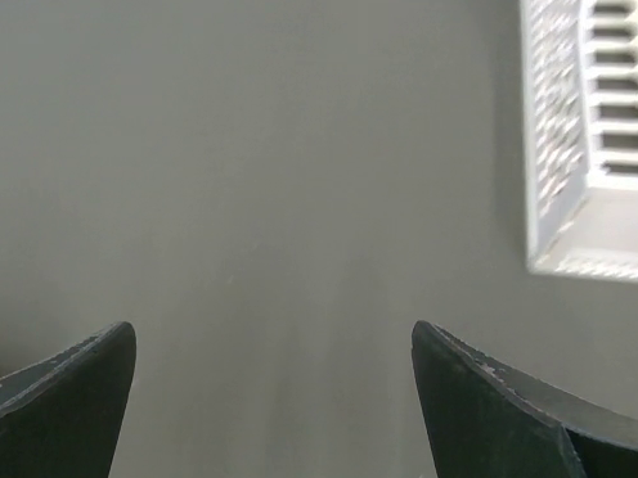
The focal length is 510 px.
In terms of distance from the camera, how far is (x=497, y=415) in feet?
0.30

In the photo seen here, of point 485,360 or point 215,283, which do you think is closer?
point 485,360

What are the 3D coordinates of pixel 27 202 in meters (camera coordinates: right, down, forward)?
(-0.207, -0.026, 0.345)

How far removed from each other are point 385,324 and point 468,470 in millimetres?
180

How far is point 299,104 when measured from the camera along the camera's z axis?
0.37 metres

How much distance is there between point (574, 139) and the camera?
0.25 meters

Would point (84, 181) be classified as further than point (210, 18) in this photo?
No

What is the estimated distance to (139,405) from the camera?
0.27 metres

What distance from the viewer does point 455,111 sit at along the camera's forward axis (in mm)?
353

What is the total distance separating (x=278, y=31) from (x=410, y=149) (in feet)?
0.51

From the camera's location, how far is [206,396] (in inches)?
10.73

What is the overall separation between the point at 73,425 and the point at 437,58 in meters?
0.35

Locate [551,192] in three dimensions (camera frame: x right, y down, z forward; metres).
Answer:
(0.122, -0.024, 0.275)

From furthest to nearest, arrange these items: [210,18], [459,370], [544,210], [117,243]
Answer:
[210,18] > [117,243] > [544,210] > [459,370]

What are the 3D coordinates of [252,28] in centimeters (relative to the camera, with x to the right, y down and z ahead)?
(-5.3, -16.8, 40.8)

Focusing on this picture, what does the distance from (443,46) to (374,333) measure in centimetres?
22.6

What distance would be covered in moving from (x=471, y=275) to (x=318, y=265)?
89 millimetres

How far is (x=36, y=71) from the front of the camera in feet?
1.33

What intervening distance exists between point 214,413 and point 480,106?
263 mm

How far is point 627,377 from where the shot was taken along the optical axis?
10.34 inches

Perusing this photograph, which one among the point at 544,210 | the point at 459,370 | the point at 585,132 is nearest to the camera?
the point at 459,370

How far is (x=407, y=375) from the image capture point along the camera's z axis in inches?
10.67

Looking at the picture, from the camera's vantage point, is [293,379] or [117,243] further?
[117,243]
